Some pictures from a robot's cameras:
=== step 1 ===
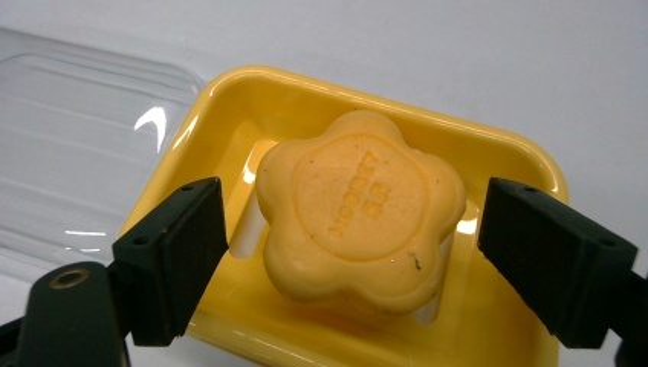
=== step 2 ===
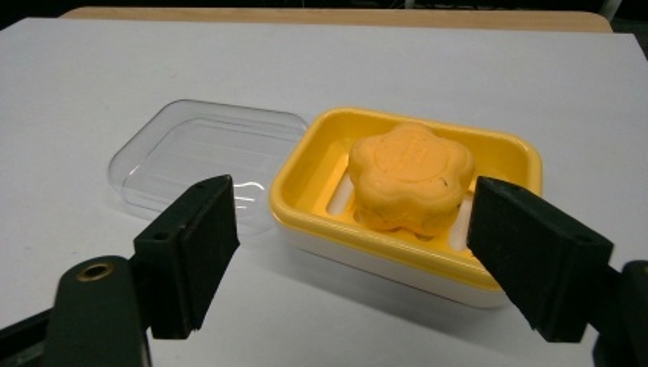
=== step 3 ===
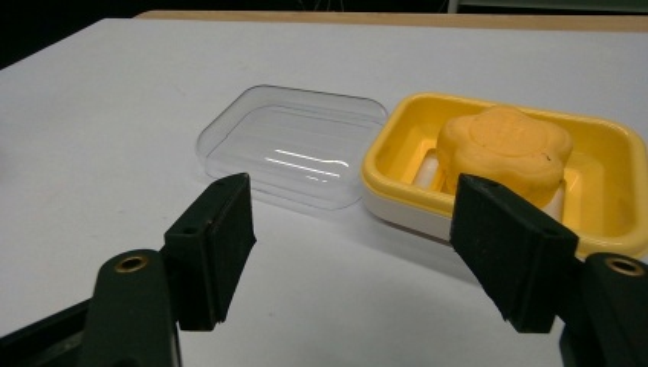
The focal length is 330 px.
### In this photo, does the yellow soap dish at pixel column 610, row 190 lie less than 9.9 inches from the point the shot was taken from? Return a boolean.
True

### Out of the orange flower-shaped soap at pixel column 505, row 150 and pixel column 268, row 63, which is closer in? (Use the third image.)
Pretty sure it's the orange flower-shaped soap at pixel column 505, row 150.

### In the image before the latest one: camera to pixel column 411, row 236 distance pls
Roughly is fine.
I'd estimate 7 inches.

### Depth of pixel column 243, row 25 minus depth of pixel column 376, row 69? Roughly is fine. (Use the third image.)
5 inches behind.

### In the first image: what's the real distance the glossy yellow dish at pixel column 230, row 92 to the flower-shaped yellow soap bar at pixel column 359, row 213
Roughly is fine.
Around 3 inches.

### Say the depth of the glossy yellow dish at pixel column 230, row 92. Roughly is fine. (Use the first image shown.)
The depth is 5 inches.

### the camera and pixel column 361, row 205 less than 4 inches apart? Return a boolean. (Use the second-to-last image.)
False

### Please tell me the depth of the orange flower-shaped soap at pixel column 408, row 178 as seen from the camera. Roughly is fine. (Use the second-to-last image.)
The depth is 6 inches.

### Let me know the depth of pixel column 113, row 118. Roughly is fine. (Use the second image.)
12 inches from the camera.

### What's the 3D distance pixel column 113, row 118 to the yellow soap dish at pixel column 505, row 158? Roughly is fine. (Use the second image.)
About 13 inches apart.

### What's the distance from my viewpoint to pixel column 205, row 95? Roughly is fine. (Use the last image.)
It's roughly 13 inches from the lens.

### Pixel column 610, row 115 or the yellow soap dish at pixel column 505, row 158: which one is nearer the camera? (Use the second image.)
The nearer one is the yellow soap dish at pixel column 505, row 158.

